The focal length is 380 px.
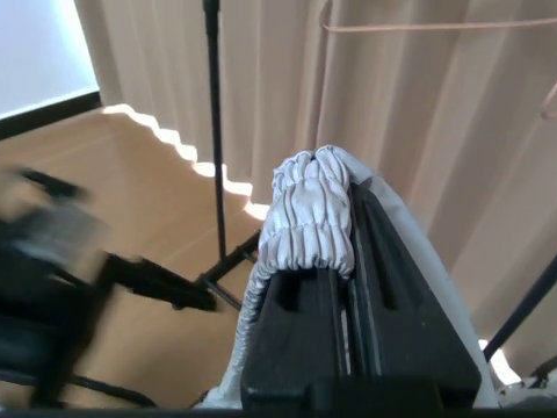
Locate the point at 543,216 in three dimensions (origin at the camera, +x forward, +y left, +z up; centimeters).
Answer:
(75.6, -56.5, -1.6)

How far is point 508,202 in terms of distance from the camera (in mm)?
787

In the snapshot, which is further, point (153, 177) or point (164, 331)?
point (153, 177)

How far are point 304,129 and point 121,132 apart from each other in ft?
3.38

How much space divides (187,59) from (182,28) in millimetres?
94

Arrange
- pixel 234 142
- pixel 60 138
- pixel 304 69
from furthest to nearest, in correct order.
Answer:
1. pixel 60 138
2. pixel 234 142
3. pixel 304 69

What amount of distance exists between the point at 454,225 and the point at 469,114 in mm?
294

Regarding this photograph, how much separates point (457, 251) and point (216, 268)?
0.70m

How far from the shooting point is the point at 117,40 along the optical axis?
132.0 cm

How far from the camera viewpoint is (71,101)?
182.3 cm

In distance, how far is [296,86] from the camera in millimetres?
966

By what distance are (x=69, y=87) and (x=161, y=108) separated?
71.2cm

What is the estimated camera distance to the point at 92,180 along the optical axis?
4.967ft

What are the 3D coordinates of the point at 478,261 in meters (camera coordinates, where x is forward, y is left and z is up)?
(0.930, -0.516, -0.136)

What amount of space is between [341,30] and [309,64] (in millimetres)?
168

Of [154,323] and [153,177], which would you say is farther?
[153,177]

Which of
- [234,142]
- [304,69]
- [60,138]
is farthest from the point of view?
[60,138]

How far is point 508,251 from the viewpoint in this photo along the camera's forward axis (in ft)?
2.81

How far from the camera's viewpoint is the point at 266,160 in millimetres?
1201

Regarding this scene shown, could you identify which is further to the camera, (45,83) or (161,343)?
(45,83)

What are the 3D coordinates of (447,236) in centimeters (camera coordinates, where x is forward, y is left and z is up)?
(93.8, -43.6, -7.0)

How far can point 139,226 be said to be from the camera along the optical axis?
133.6cm

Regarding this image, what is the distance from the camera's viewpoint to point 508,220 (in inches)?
31.97
